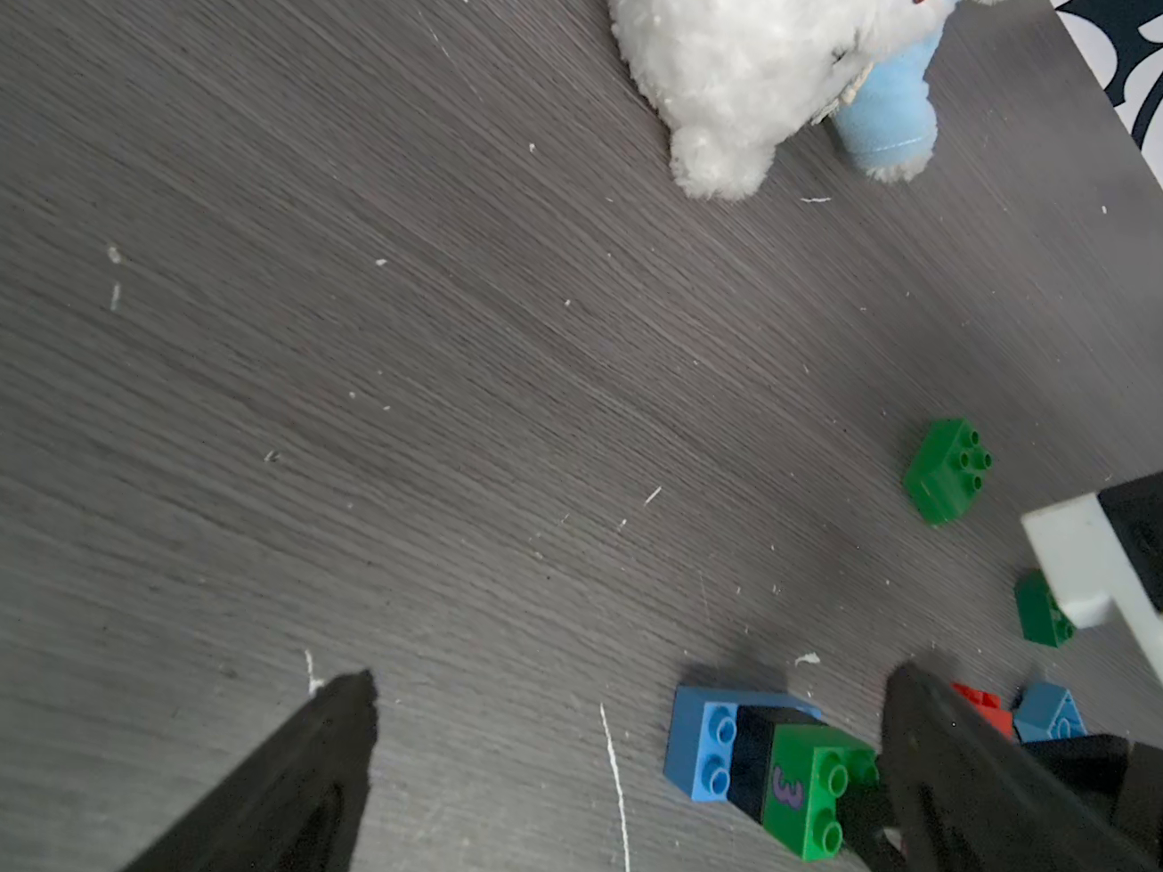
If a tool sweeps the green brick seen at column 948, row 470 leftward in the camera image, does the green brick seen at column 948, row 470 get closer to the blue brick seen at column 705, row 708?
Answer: yes
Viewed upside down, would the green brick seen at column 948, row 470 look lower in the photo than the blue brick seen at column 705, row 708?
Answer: yes
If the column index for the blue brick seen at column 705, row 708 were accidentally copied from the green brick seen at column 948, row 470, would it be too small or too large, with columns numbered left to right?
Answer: too large
